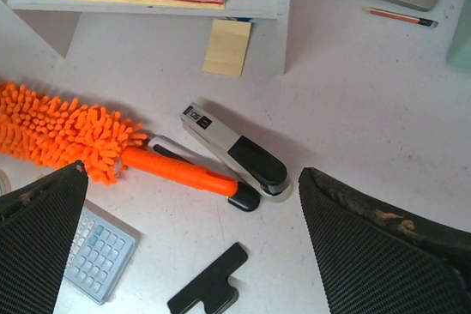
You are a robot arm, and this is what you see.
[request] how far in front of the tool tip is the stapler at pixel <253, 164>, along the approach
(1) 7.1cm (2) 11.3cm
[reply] (2)
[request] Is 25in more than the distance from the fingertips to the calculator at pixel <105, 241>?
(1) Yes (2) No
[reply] (1)
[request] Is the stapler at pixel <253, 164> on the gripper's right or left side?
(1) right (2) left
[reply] (1)
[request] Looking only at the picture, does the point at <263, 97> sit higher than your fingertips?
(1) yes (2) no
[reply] (1)
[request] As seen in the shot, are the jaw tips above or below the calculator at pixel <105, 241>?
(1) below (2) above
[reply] (2)
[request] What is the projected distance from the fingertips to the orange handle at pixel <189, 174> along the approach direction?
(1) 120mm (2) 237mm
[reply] (1)
